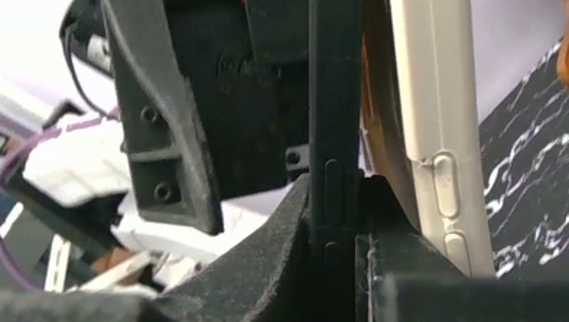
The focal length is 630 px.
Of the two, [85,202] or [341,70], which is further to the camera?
[85,202]

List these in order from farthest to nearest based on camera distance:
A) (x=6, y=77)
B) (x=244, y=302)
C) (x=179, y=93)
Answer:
(x=6, y=77)
(x=179, y=93)
(x=244, y=302)

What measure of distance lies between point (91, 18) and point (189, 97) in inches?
5.22

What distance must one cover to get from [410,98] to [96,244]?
0.53 meters

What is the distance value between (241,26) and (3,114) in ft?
2.16

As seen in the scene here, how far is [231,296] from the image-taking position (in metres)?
0.08

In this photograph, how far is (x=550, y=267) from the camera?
0.50 m

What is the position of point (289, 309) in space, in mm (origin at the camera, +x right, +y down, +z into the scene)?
(1, 17, 72)

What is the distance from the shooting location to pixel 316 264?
0.336ft

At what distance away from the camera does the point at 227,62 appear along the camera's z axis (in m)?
0.26

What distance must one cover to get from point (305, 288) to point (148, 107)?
165mm

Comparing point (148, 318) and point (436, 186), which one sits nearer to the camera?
point (148, 318)

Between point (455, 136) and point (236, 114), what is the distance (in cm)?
16.5

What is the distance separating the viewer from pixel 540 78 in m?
0.68

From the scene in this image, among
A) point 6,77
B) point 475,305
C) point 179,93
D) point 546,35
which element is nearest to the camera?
point 475,305

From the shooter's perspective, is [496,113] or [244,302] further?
[496,113]

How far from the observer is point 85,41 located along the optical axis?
328 millimetres

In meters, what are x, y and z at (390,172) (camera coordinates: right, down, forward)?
(0.022, 0.002, 0.125)

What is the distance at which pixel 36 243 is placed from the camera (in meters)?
0.93

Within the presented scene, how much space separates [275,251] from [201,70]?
0.562 ft

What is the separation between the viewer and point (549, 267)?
1.644 ft

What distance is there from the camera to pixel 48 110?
0.86m

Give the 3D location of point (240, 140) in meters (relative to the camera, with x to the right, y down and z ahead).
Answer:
(-0.017, -0.009, 0.260)
